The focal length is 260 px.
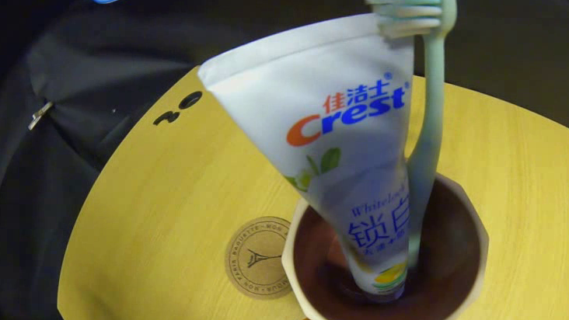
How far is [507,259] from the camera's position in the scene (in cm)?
14.6

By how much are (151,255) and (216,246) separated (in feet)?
0.380

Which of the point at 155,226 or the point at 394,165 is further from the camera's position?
the point at 155,226

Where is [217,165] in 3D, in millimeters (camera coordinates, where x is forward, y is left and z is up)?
(335, 92, -5)

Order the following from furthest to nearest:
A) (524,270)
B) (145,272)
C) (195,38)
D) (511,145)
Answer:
(195,38), (145,272), (511,145), (524,270)

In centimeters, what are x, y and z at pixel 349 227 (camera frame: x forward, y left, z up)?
(7.0, -1.9, -2.3)

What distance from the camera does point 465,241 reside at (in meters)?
0.075

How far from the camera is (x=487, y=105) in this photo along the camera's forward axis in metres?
0.259

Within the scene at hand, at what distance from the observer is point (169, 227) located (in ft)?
0.987

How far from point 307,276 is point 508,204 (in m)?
0.238

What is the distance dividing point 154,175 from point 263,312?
0.299 m

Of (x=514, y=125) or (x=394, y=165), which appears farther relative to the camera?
(x=514, y=125)

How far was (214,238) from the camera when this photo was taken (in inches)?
10.48

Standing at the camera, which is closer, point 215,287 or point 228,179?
point 215,287

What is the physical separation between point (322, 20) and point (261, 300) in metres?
0.392

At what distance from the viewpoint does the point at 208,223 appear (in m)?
0.282

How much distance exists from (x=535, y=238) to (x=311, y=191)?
261 millimetres

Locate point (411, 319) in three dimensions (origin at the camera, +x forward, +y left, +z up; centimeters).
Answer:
(7.1, -4.8, -7.2)

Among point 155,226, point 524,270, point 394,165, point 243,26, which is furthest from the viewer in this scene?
point 243,26

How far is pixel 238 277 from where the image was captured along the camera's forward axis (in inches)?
9.00

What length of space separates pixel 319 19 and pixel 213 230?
33.6 centimetres

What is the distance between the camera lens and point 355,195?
0.208 ft

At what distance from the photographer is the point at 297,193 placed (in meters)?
0.267
